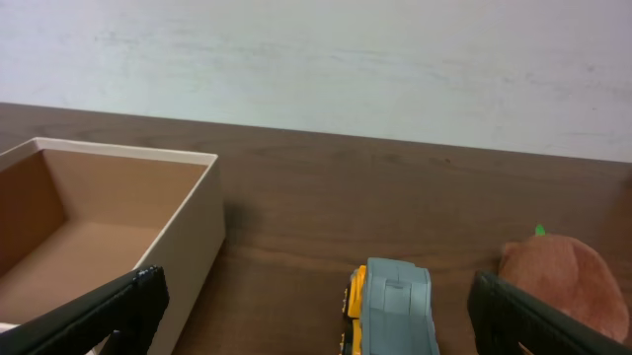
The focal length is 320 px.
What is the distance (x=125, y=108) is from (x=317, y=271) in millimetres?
525

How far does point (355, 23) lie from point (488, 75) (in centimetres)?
23.9

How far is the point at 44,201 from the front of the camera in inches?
12.55

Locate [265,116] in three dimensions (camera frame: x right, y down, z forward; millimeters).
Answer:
(-90, -111, 601)

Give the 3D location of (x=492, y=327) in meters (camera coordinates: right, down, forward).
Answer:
(0.047, 0.039, 0.082)

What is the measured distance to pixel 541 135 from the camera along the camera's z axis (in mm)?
579

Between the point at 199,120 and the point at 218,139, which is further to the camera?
the point at 199,120

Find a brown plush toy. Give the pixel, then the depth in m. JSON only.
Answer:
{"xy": [555, 282], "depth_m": 0.225}

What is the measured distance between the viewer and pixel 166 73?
57.4 cm

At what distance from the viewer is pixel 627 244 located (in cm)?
38.7

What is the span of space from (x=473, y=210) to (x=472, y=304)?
1.224ft

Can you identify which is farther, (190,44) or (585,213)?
(190,44)

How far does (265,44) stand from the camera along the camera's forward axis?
1.749ft

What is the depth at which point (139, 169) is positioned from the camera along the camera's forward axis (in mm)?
312

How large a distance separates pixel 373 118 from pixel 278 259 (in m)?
0.353

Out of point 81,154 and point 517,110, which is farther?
point 517,110

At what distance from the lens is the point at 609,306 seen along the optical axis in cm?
21.1

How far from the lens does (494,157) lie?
0.573 m
